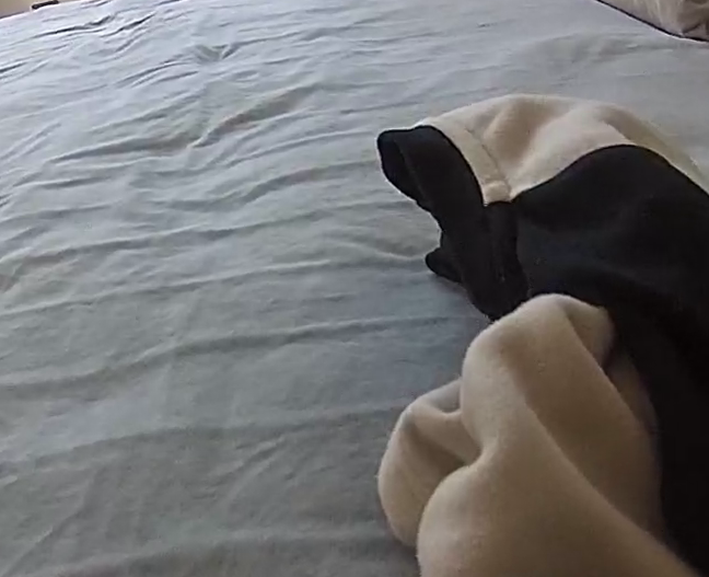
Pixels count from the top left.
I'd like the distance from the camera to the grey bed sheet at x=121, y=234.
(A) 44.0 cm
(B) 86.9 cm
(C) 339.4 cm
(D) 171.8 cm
A

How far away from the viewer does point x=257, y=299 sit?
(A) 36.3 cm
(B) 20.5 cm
A

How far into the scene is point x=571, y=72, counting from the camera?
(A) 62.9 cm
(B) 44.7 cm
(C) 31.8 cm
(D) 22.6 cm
A

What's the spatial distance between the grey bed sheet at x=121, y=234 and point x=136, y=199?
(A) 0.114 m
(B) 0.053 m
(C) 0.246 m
B

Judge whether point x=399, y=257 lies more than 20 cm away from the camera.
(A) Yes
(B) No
A

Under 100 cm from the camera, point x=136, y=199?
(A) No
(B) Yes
B

